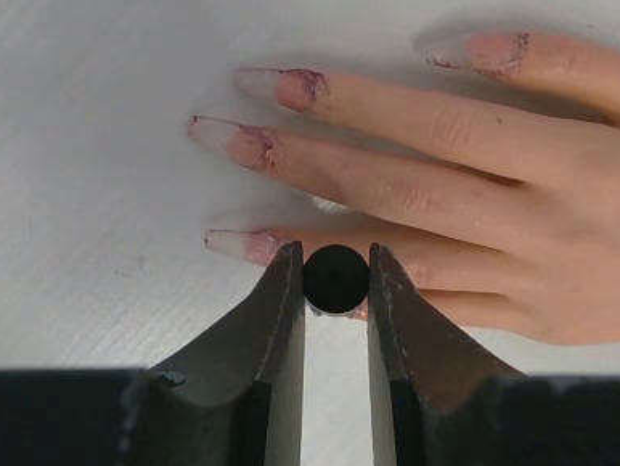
* **depth reading for the point at column 391, row 92:** 6 inches
* **distance from camera to the point at column 155, row 58:** 6 inches
* **range the point at column 391, row 92 to the point at column 386, row 302:** 3 inches
* **depth reading for the point at column 357, row 246:** 7 inches
